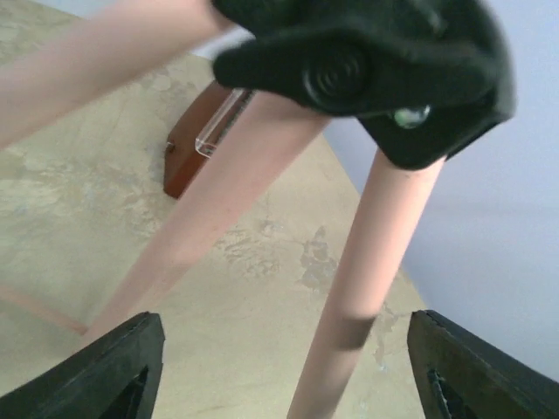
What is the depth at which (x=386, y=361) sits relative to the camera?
0.421 meters

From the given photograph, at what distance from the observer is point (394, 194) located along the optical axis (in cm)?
7.3

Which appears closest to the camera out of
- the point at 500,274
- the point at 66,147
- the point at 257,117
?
the point at 257,117

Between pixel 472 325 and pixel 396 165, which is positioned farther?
pixel 472 325

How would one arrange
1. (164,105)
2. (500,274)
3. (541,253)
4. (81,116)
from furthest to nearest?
1. (500,274)
2. (541,253)
3. (164,105)
4. (81,116)

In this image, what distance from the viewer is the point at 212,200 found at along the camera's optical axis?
106 millimetres

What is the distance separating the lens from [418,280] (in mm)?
626

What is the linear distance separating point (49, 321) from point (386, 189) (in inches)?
10.29

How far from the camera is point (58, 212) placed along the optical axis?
0.935 feet

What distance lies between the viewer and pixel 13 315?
0.228m

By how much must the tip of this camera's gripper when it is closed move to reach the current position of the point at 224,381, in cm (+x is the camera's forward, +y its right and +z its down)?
(19.2, -4.9, 11.1)

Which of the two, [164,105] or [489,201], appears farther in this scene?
[489,201]

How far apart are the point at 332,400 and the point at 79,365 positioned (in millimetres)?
69

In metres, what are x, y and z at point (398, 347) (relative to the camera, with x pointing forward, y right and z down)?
(0.451, 0.157, 0.183)

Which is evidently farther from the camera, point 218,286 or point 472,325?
point 472,325

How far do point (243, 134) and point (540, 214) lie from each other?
568 mm

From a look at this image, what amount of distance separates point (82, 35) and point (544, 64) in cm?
62.5

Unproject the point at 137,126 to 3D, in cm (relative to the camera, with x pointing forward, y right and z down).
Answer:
(39.6, -16.7, -9.8)

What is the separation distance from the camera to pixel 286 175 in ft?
1.723

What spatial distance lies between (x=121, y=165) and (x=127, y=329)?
0.309m

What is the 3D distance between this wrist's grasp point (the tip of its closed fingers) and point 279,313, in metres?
0.280

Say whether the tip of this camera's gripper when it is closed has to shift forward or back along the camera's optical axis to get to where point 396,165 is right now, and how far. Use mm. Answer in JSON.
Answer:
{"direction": "back", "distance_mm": 24}

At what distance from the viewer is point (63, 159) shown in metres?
0.315

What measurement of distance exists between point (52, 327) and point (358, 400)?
0.299 m

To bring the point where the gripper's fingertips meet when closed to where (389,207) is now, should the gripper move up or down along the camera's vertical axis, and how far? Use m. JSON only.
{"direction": "up", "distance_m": 0.034}

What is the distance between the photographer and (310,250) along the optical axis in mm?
457

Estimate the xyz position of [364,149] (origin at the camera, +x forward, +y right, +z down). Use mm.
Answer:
(704, 173, -126)
